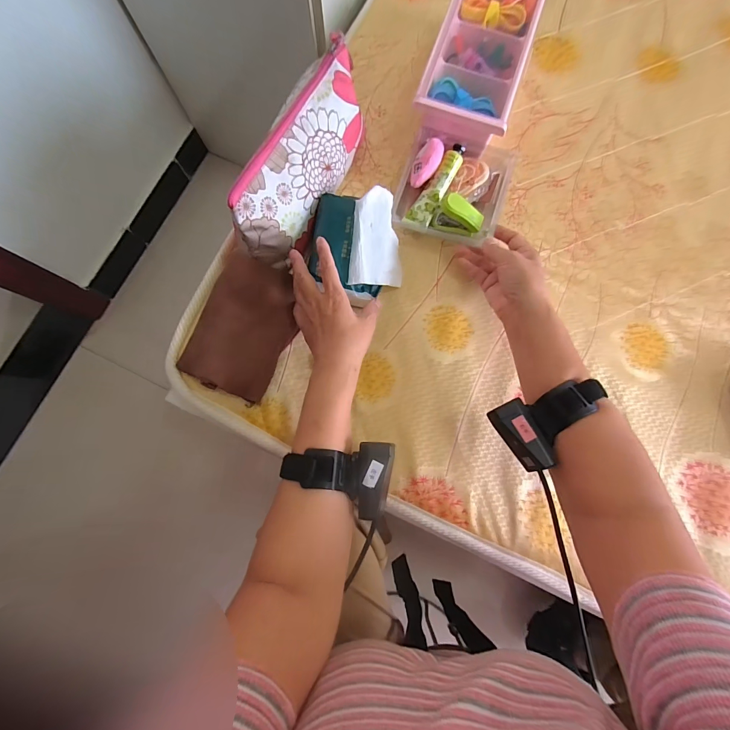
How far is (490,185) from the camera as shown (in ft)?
1.50

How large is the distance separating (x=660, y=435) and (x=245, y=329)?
1.713ft

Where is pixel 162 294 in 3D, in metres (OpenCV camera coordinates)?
(-0.566, -0.198, 0.956)

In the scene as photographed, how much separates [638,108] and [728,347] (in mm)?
364

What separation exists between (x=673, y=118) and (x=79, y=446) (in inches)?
55.67

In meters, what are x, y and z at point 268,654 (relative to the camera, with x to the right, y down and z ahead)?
(-0.064, 0.193, 0.228)

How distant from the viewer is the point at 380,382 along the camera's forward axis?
0.42m

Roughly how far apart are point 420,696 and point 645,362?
0.44 metres

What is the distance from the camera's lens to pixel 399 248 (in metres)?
0.47

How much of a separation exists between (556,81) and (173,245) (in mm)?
922

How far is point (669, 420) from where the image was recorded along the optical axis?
428 millimetres

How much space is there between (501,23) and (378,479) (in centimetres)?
60.2

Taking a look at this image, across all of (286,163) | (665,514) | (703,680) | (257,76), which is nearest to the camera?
(703,680)

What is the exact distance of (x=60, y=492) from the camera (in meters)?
0.92

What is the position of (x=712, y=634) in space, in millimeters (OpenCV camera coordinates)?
(199, 154, 195)

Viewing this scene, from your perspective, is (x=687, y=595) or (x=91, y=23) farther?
(x=91, y=23)

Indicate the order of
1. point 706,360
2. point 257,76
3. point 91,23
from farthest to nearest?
point 257,76
point 91,23
point 706,360

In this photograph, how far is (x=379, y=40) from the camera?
0.51 meters

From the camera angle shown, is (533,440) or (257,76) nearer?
(533,440)

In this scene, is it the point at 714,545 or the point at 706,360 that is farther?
the point at 706,360

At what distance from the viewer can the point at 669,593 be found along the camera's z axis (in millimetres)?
220

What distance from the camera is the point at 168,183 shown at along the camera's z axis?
2.850 feet

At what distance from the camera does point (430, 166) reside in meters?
0.43
